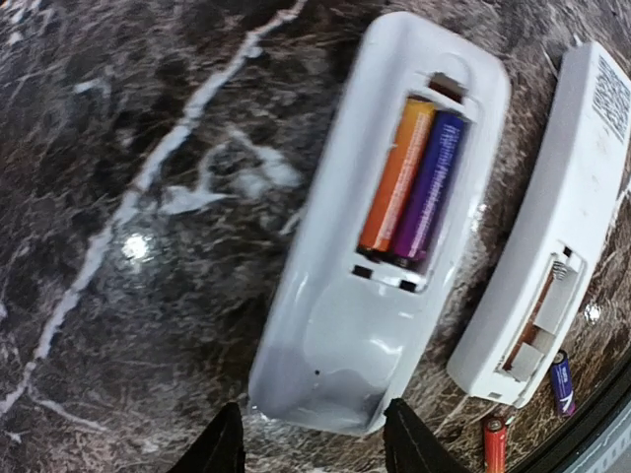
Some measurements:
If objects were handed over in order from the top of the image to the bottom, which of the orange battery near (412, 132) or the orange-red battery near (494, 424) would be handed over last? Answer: the orange-red battery
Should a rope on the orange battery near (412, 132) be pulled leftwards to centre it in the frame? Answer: yes
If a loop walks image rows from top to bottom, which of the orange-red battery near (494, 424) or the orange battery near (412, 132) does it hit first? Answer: the orange battery
